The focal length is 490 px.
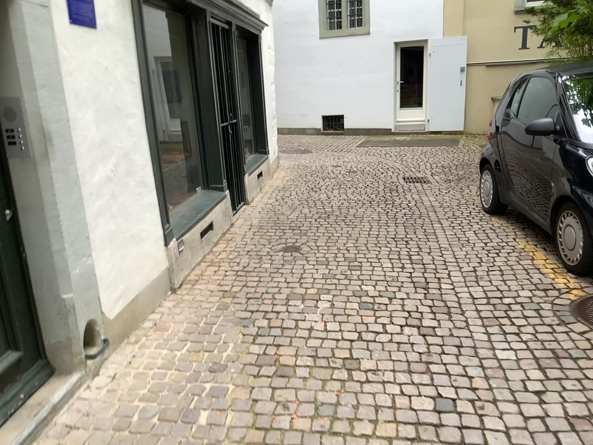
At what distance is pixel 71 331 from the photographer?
8.25 feet

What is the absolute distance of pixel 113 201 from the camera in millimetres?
2902

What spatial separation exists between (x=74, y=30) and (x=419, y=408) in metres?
2.55

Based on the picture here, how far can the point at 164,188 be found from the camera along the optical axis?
378 cm

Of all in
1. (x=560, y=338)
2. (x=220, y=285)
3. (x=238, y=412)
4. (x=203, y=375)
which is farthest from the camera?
(x=220, y=285)

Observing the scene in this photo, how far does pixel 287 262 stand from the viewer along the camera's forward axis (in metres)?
4.35

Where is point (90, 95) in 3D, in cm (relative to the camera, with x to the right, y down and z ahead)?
(-110, -70, 269)

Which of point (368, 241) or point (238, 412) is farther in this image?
point (368, 241)

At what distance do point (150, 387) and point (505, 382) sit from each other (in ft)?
5.99

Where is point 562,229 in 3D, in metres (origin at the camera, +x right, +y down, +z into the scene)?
(2.12, 0.05, 3.84)

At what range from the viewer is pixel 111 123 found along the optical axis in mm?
2924

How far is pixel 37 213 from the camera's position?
2.32 meters

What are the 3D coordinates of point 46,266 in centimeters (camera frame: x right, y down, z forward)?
(-119, 21, 239)

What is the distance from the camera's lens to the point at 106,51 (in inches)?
113

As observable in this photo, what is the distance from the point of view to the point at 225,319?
3289 mm

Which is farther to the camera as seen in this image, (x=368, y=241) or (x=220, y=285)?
(x=368, y=241)

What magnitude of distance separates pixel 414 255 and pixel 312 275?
1.03m

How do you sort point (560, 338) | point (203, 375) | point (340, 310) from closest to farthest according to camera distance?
point (203, 375) → point (560, 338) → point (340, 310)

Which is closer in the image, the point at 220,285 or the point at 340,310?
the point at 340,310

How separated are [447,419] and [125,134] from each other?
243 centimetres

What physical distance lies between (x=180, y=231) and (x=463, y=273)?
2304mm

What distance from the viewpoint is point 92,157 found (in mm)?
2699

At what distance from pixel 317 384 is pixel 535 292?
1.90 m
